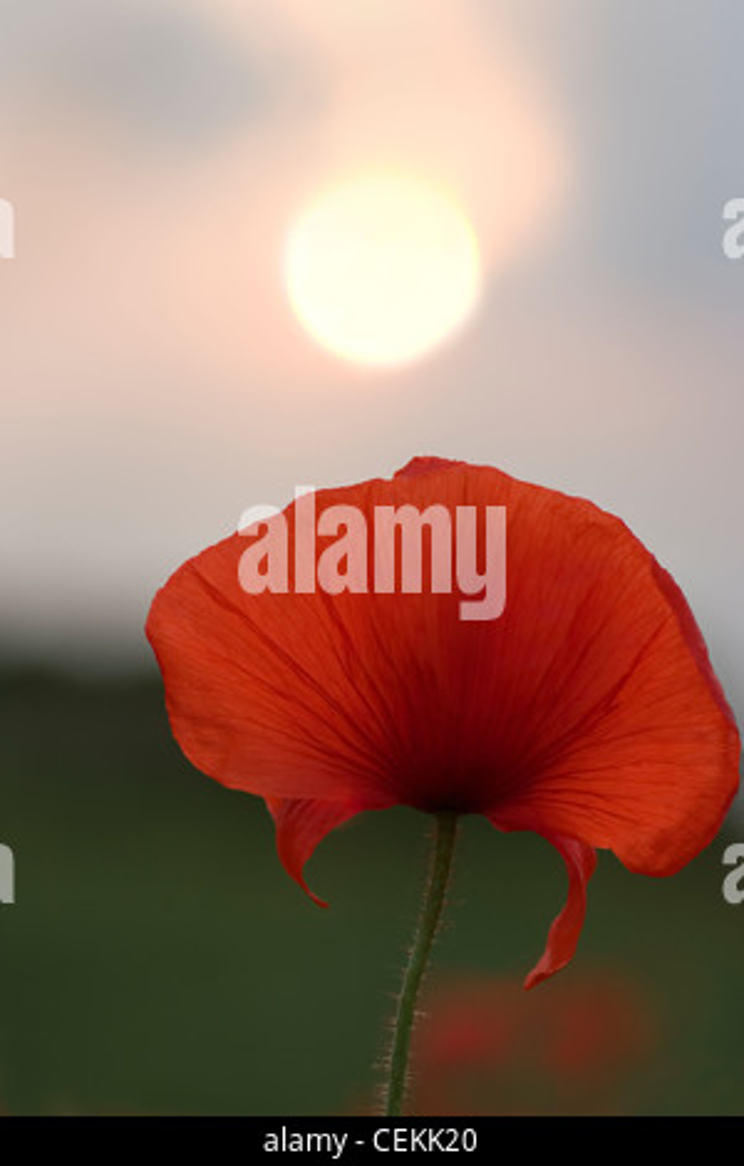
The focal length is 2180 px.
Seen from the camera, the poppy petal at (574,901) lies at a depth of 270 millimeters.
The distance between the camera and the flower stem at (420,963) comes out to 249 millimeters.
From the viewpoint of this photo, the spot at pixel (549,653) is 272 millimeters away.
